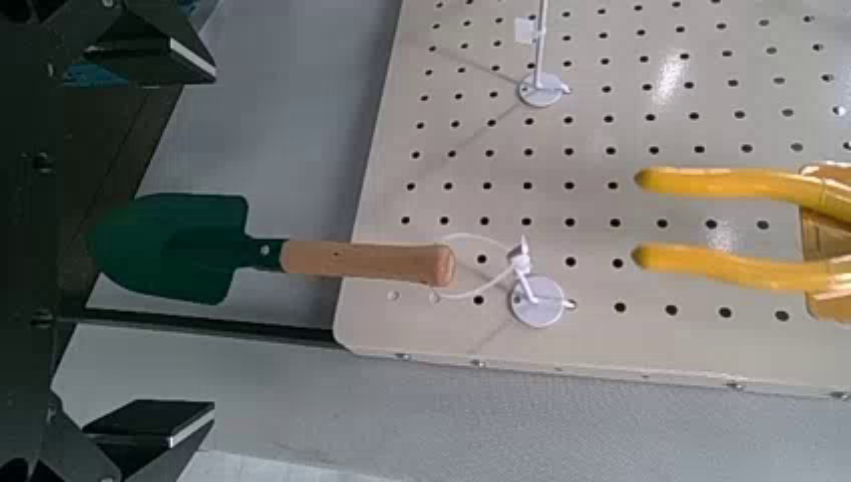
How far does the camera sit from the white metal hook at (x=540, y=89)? 34.2 centimeters
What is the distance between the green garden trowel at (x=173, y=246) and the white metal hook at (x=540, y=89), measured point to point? 28.0 centimeters
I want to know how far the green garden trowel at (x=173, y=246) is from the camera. 23.5 centimeters
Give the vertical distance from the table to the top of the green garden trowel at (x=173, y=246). 12.5 centimeters
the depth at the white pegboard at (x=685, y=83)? 32.3 centimeters
